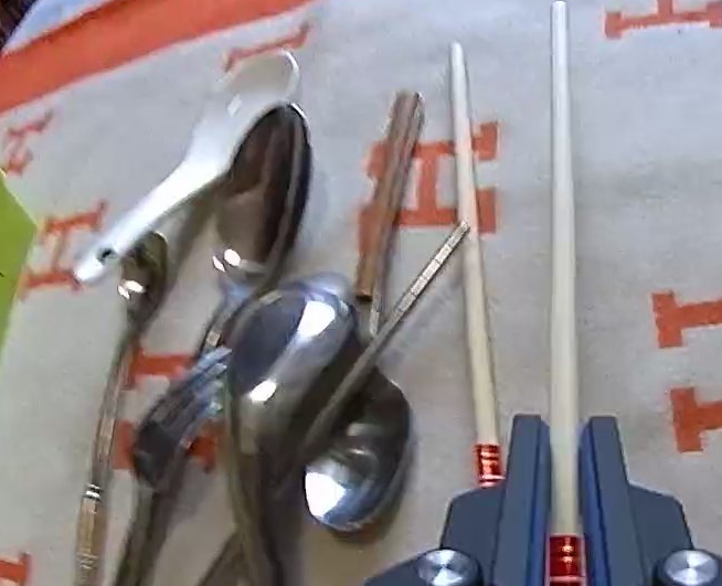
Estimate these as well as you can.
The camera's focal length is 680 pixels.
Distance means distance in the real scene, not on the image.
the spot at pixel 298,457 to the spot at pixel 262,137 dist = 10.9 centimeters
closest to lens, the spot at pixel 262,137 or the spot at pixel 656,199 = The spot at pixel 656,199
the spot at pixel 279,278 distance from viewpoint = 21.9 centimeters
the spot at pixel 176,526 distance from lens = 19.1 centimeters
